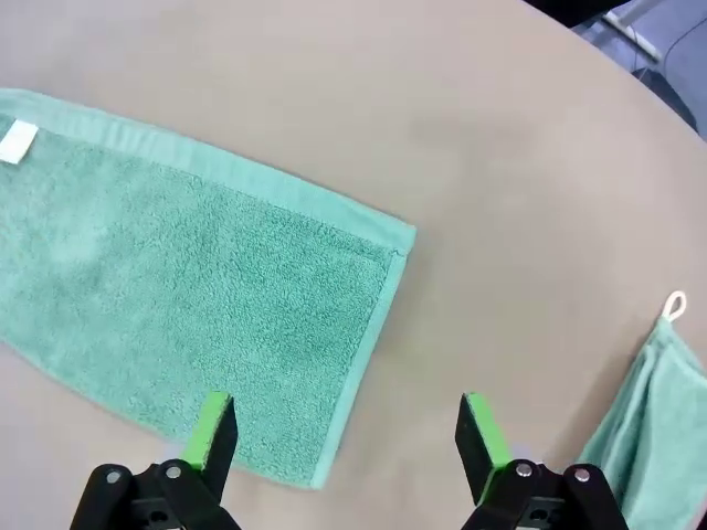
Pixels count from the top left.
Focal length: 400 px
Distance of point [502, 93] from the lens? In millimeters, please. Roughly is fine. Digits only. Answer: 228
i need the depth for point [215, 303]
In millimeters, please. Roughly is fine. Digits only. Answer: 217
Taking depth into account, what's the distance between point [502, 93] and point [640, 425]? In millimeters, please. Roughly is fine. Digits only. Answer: 240
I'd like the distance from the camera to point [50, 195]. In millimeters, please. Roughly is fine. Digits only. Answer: 208
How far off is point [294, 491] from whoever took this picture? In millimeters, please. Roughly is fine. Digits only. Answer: 221
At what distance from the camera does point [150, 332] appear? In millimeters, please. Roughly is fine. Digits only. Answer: 214
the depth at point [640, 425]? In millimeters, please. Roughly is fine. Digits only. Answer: 205
